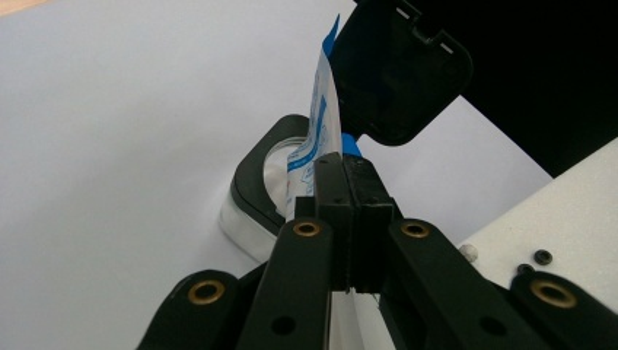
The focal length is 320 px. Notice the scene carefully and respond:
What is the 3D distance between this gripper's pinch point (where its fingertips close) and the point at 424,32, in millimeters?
106

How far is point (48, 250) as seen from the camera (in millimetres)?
193

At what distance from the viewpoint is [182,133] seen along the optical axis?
0.259 m

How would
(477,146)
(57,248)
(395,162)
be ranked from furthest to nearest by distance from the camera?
(477,146)
(395,162)
(57,248)

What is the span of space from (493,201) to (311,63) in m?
0.260

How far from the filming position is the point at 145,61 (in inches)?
10.88

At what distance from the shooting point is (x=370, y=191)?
89 millimetres

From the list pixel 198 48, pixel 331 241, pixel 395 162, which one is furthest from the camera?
pixel 395 162

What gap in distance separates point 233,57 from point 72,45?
13.4 centimetres

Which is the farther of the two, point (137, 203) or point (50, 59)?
point (50, 59)

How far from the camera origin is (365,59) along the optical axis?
0.595 feet

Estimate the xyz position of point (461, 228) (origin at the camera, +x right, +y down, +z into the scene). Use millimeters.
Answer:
(159, 56, 324)

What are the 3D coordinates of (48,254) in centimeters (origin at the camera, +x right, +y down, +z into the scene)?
(-15.9, 4.9, 19.2)

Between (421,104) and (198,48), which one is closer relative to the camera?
(421,104)

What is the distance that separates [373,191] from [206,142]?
0.205 metres

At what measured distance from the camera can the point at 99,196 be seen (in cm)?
21.7

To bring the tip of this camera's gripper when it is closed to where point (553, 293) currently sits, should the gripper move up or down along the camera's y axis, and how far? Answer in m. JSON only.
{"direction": "down", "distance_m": 0.016}

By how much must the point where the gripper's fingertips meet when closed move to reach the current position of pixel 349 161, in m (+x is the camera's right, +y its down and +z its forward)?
(0.005, -0.012, 0.008)

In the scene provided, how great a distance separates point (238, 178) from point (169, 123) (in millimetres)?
124

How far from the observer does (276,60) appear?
0.333 meters

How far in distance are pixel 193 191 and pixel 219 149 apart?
0.044 metres

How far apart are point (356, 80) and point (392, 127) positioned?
0.121ft

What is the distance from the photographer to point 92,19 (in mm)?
276

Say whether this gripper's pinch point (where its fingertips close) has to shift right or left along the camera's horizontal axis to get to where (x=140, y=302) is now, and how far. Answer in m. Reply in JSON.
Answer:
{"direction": "left", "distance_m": 0.116}

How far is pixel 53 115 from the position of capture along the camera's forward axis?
229 millimetres

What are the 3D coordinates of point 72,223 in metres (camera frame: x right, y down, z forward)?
(-0.153, 0.032, 0.204)

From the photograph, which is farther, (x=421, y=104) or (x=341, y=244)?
(x=421, y=104)
